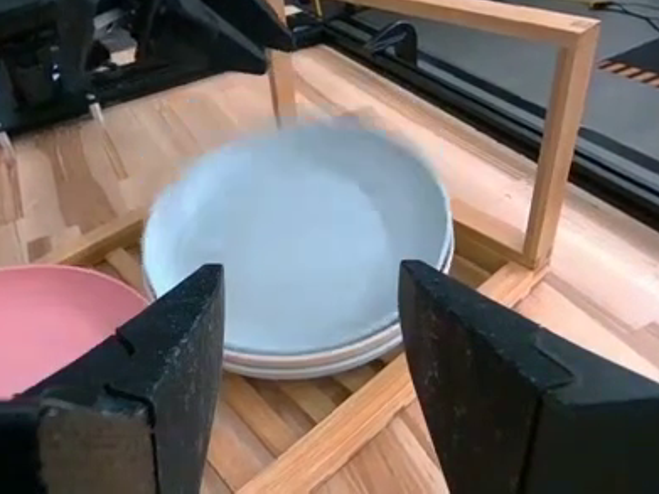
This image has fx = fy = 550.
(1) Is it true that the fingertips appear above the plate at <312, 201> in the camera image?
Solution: no
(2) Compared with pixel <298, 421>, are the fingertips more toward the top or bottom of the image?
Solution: top
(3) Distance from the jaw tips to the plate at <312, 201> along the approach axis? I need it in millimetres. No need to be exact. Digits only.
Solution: 281
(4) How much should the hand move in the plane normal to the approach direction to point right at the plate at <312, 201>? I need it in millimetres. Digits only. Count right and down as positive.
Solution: 26, 94
